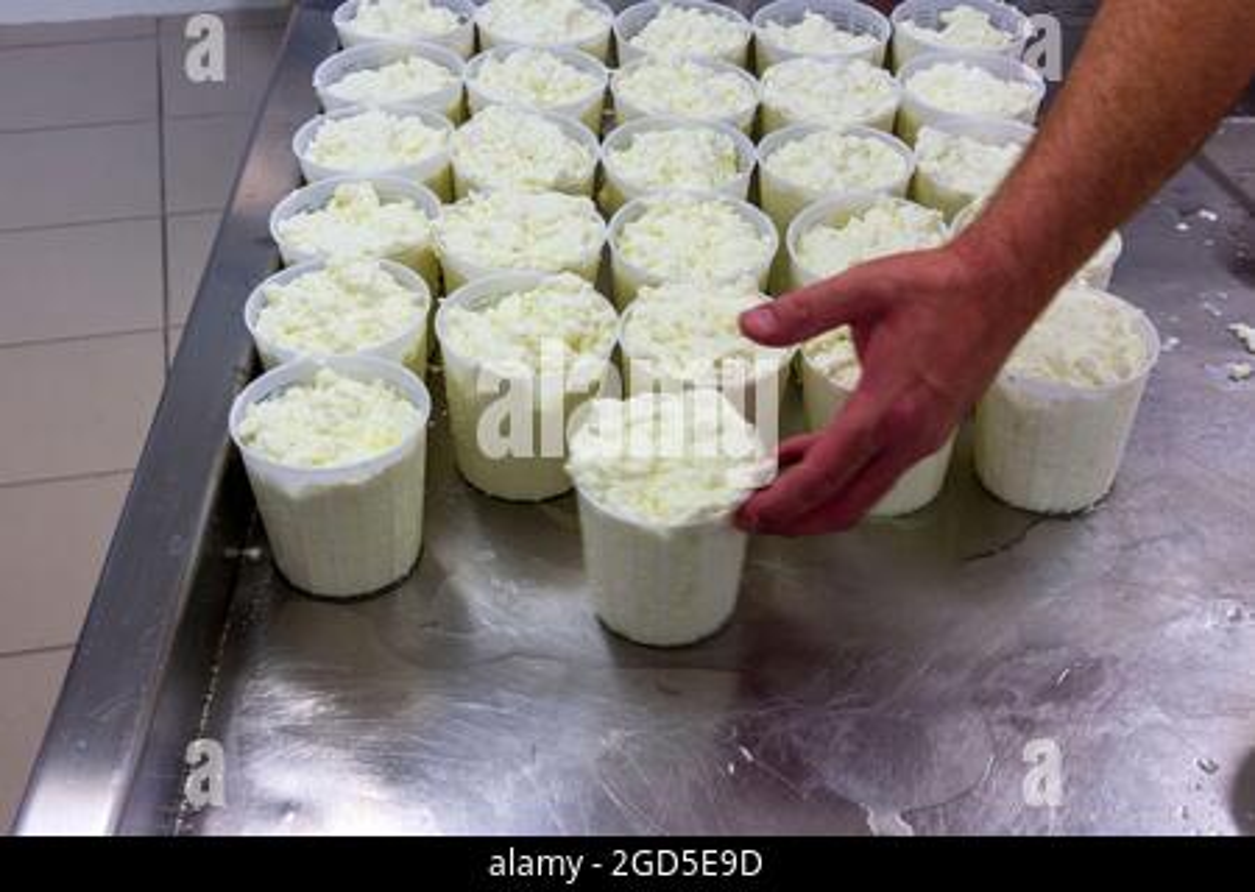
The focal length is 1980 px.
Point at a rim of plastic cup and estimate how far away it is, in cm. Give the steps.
Pixel: (347, 369)
Opposite edges: (230, 425), (430, 400)
Size in pixels = √((430 - 230)² + (425 - 400)²) = 202 px
True size ≈ 11.0 cm
Depth = focal length × true size / size in pixels = 1980 × 11.0 / 202 = 107.8 cm
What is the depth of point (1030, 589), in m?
1.083
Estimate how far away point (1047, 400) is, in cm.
108.8
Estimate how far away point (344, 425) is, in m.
1.043
